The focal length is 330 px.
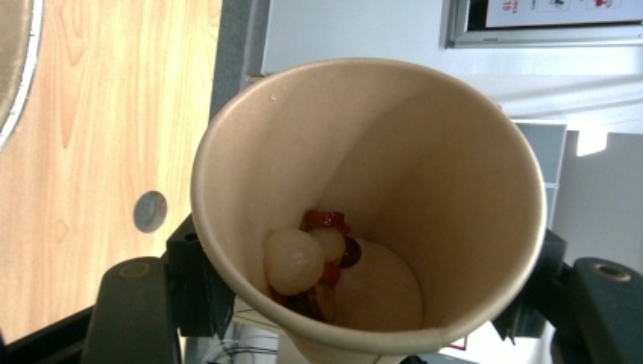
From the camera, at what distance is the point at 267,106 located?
0.09 meters

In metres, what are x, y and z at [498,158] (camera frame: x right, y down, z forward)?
(0.043, -0.006, 0.080)

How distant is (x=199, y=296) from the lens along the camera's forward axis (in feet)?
0.24

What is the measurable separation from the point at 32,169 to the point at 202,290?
0.28m

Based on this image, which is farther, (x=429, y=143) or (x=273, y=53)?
(x=273, y=53)

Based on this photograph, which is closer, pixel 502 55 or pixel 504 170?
pixel 504 170

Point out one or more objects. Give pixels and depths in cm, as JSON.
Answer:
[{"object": "cup", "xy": [425, 152], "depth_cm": 10.6}]

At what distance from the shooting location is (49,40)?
26.5 cm

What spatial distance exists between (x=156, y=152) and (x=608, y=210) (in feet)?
7.46

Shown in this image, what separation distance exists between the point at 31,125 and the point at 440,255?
1.035ft

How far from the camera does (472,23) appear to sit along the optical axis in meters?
1.32

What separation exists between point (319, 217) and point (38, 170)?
26.5 centimetres

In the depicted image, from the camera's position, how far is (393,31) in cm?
139.7

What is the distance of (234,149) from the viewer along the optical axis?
0.09 metres

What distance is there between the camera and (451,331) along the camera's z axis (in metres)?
0.05

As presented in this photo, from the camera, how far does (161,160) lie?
388mm

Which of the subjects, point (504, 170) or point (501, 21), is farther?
point (501, 21)

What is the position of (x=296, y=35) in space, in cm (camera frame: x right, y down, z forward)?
(-11.2, -68.3, 153.4)
